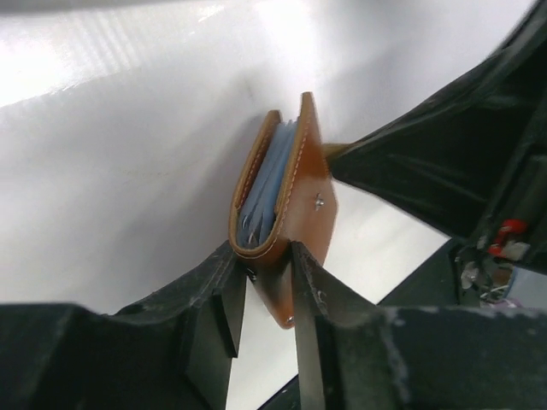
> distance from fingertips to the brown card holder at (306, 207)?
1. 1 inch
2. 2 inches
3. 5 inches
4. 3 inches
1.
